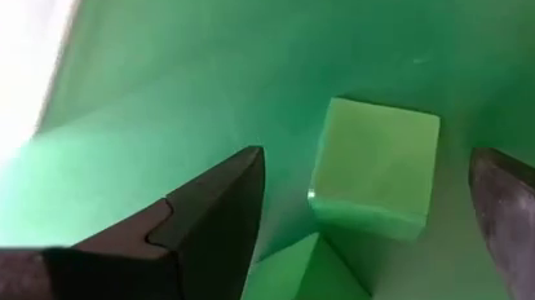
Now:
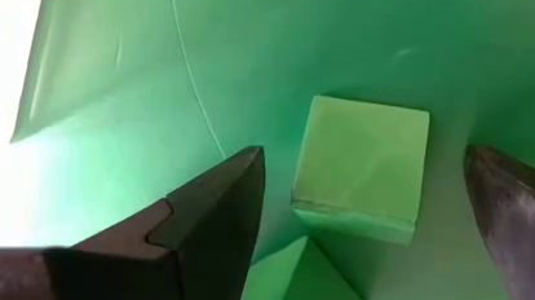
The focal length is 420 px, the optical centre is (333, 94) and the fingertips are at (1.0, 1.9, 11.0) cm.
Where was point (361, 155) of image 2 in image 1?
[374, 155]
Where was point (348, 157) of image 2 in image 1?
[364, 154]
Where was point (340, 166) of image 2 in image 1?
[357, 162]
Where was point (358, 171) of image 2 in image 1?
[372, 169]
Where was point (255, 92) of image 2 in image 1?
[275, 94]
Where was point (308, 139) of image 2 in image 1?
[325, 138]
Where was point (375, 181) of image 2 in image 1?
[388, 179]
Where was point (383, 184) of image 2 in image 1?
[396, 182]
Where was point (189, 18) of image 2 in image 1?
[214, 23]
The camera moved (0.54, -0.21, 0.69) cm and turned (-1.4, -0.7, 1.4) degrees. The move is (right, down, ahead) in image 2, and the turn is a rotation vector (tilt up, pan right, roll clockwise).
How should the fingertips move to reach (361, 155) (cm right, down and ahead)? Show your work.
In image 1: (374, 155)
Lens distortion: small, but the shift is too small to rely on once the turn is undone
Estimated depth ≈ 9.5 cm
Right of the camera = (x - centre x) * depth / focal length = (361 - 333) * 9.5 / 420 = 0.6 cm
Down from the camera = (y - centre y) * depth / focal length = (155 - 94) * 9.5 / 420 = 1.4 cm
Offset = (right, down, depth) - fingertips = (0.6, 1.4, 9.5) - (1.0, 1.9, 11.0) = (-0.4, -0.5, -1.5) cm
Between the fingers? yes
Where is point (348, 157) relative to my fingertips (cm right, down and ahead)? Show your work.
In image 1: (364, 154)
Lens distortion: small
Without the rotation = (364, 154) rotated by (1.4, 0.7, -1.4) degrees = (370, 143)
Disparity in x = 370 - 348 = 22 px
Pixels from centre = 370 - 333 = 37 px
Depth = (focal length * move right - pixels from centre * move ahead) / disparity = (420 * 0.54 - 37 * 0.69) / 22 = (226.8 - 25.53) / 22 = 201.27 / 22 = 9.1 cm
Right of the camera = (x - centre x) * depth / focal length = (348 - 333) * 9.1 / 420 = 0.3 cm
Down from the camera = (y - centre y) * depth / focal length = (157 - 94) * 9.1 / 420 = 1.4 cm
Offset = (right, down, depth) - fingertips = (0.3, 1.4, 9.1) - (1.0, 1.9, 11.0) = (-0.7, -0.5, -1.9) cm
Between the fingers? maybe
